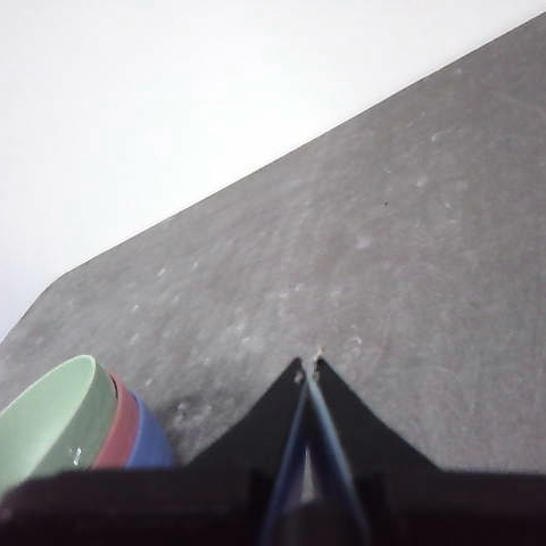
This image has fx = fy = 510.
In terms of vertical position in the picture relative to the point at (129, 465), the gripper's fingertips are further up.
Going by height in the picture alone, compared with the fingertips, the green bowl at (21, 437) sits lower.
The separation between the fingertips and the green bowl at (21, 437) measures 357 mm.
